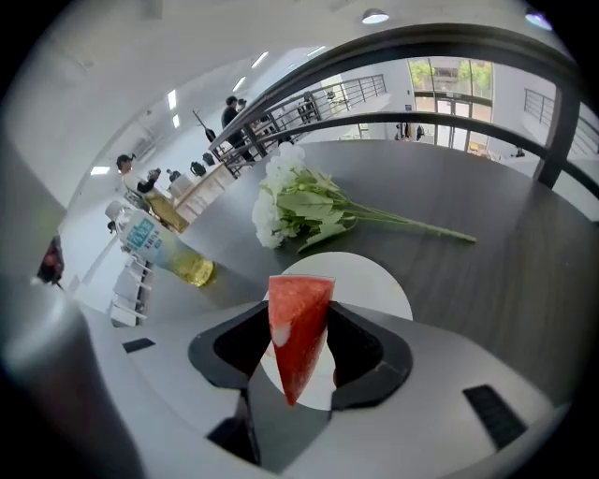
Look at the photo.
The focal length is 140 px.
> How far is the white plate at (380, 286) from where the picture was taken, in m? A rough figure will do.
0.11 m
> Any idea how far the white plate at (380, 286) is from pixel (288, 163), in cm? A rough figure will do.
16 cm
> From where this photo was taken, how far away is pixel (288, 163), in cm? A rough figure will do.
16 cm
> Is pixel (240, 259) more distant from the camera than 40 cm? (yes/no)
No
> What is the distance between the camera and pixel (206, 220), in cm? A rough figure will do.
43 cm
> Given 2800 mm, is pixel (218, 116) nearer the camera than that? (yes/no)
No
